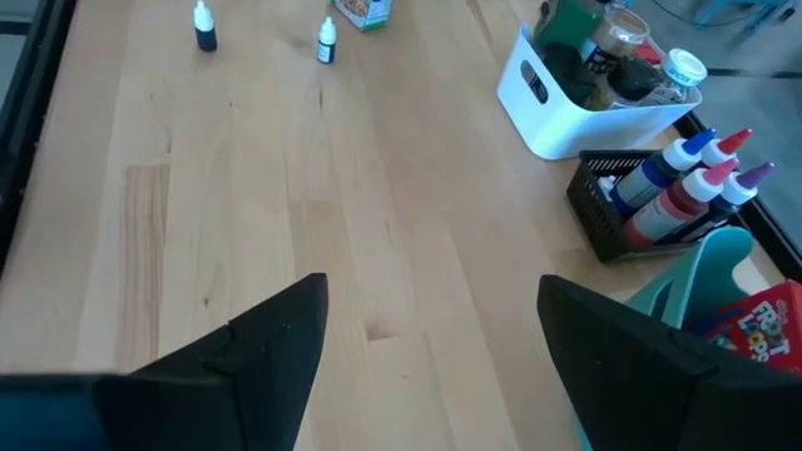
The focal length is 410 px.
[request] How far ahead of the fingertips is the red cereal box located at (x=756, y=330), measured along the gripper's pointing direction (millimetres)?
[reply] Ignoring sideways offset, the red cereal box located at (x=756, y=330) is ahead of the fingertips along the approach axis by 138 mm.
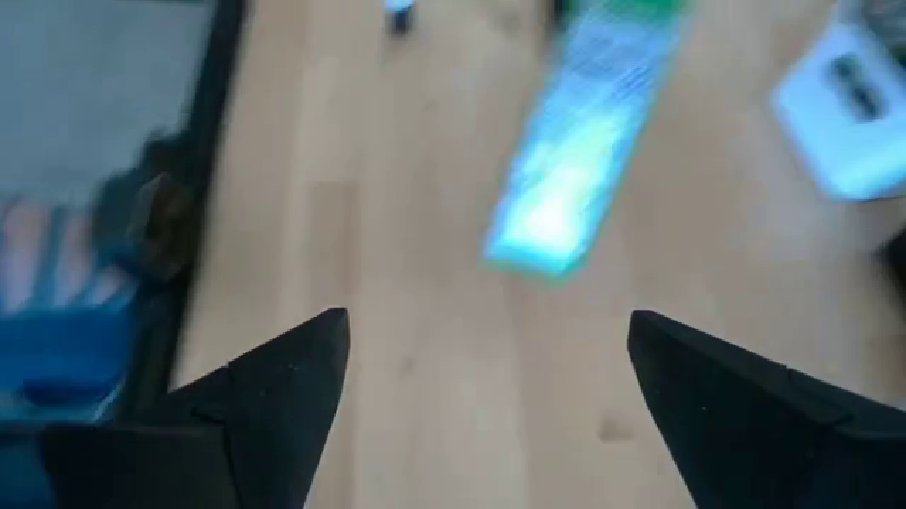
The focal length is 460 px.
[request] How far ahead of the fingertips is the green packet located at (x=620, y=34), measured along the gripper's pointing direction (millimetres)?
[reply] Ignoring sideways offset, the green packet located at (x=620, y=34) is ahead of the fingertips along the approach axis by 79 mm.
